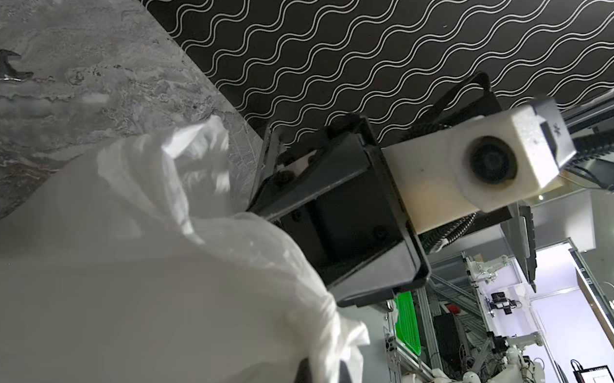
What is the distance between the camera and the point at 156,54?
489 millimetres

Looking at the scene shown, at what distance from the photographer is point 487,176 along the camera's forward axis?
137mm

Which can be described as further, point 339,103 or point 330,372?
point 339,103

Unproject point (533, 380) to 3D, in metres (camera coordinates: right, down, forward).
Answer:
(0.627, 0.490, 0.862)

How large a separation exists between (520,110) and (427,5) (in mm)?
467

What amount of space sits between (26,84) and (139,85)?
0.433 feet

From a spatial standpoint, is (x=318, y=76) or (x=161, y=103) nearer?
(x=161, y=103)

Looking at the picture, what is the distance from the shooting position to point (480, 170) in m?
0.139

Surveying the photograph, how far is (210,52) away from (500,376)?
1.063 metres

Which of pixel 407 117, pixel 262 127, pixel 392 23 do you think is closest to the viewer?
pixel 392 23

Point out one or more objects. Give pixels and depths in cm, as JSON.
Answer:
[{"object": "wall", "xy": [373, 22], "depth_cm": 53.0}]

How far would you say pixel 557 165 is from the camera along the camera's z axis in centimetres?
12.1

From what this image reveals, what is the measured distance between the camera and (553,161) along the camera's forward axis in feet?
0.398

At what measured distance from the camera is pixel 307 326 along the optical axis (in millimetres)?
94

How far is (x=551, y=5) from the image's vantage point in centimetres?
48.8

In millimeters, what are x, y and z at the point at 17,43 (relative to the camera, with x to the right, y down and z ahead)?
(-276, -132, 330)

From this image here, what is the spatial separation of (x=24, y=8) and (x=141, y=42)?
5.39 inches

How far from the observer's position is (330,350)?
0.272 ft
